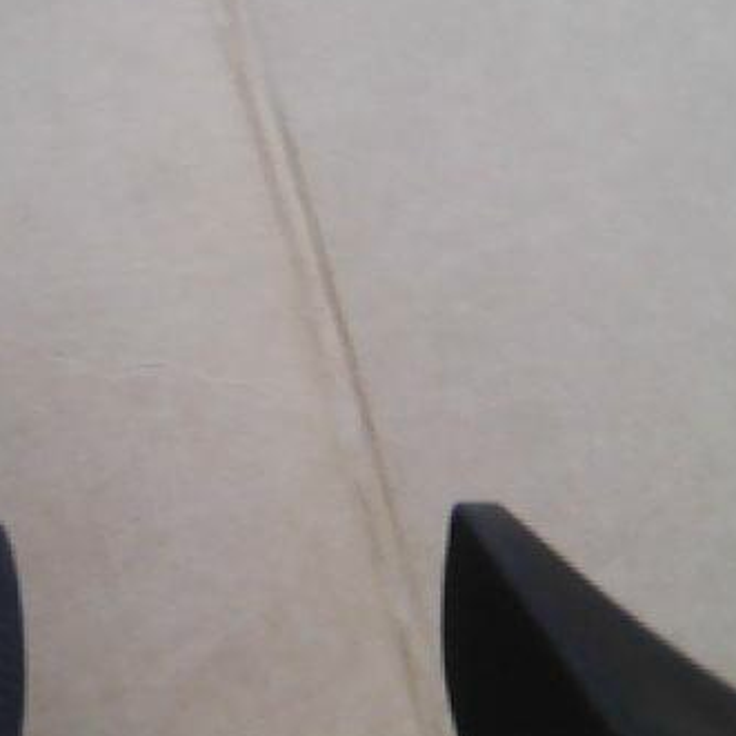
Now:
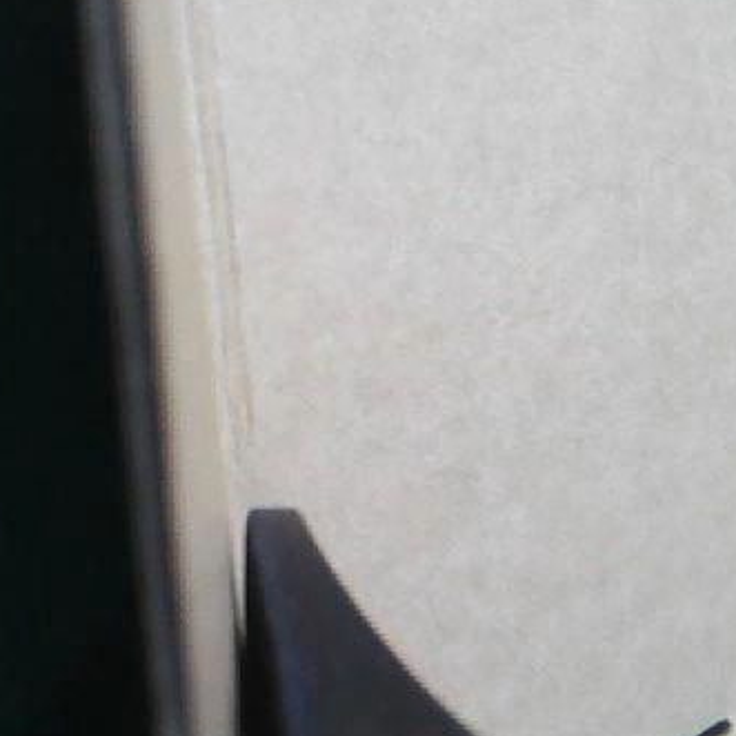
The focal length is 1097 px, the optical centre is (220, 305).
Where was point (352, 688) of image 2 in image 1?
on the gripper
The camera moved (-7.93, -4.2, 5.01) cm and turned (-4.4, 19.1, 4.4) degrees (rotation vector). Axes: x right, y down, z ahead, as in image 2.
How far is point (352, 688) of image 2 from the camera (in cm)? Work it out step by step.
Match in image 1: it moves with the camera, so can't triangulate
Depth by eye ≈ 8.1 cm
